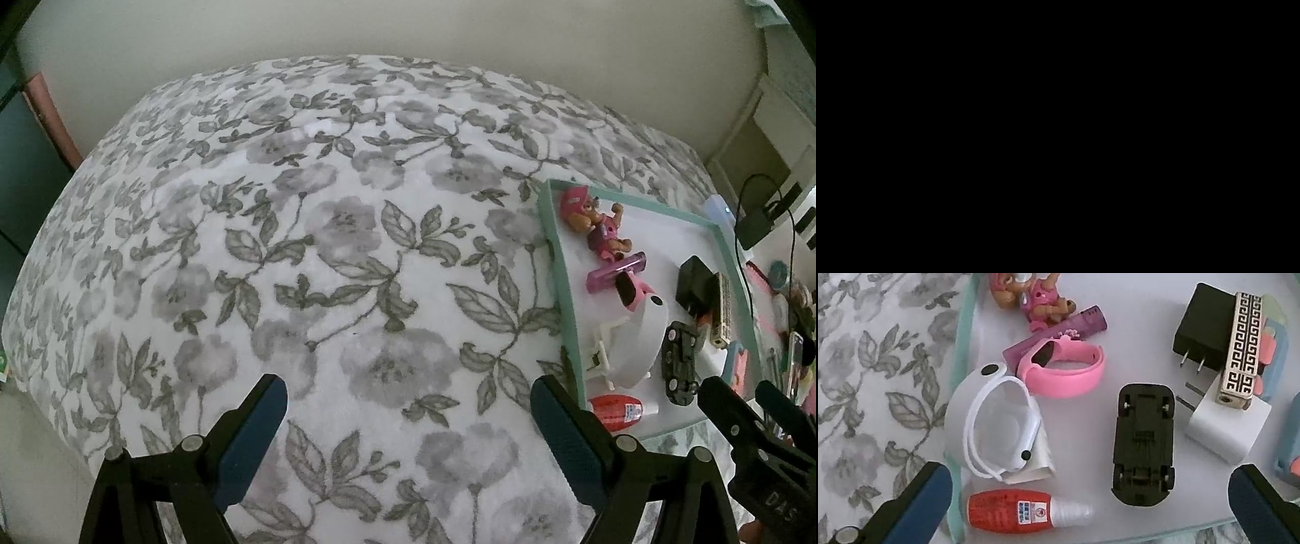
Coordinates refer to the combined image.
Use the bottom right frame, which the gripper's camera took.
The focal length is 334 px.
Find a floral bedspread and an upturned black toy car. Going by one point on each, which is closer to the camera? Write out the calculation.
Floral bedspread: at (827, 354), depth ≈ 29.3 cm
Upturned black toy car: at (1144, 444), depth ≈ 18.5 cm
Depths: 18.5 < 29.3
Closer to the camera: upturned black toy car
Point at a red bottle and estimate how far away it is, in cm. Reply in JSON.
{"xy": [1022, 509], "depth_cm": 17.7}
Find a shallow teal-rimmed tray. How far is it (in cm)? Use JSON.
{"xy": [965, 332], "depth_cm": 24.8}
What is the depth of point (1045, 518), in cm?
17.5
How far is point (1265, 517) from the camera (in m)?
0.078
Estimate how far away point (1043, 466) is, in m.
0.198
